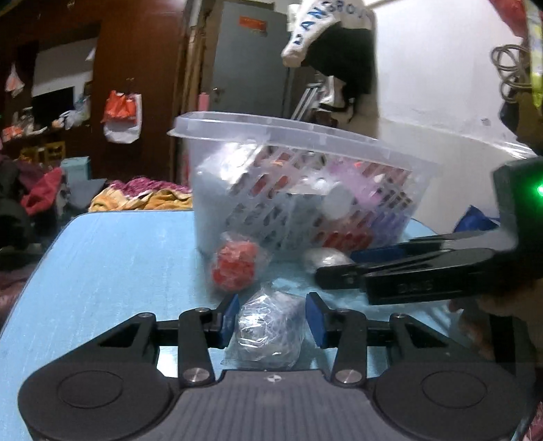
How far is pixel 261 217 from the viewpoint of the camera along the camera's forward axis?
22.9 cm

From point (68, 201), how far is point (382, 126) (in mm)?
1419

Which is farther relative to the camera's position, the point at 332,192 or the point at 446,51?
the point at 446,51

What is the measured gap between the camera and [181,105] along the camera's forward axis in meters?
2.203

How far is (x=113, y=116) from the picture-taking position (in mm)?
1750

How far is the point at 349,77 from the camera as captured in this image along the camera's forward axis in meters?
1.088

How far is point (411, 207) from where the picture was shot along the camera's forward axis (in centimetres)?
26.3

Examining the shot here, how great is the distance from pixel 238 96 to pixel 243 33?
0.690m

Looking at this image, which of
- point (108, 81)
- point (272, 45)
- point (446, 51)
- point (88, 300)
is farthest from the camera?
point (272, 45)

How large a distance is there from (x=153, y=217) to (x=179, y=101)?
2246 millimetres

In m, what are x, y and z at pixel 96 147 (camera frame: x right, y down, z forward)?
(-1.563, -0.689, 1.869)

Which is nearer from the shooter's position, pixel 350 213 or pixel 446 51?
pixel 350 213

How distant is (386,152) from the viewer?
8.18 inches

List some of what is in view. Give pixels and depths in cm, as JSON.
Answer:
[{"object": "blue table", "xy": [116, 257], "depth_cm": 21.9}]

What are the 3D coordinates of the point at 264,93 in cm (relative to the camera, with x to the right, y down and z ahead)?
(-7.0, -130.1, 241.2)

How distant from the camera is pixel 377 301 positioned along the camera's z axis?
0.481 ft

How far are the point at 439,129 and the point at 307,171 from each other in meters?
0.885

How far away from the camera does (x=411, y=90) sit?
0.894 meters
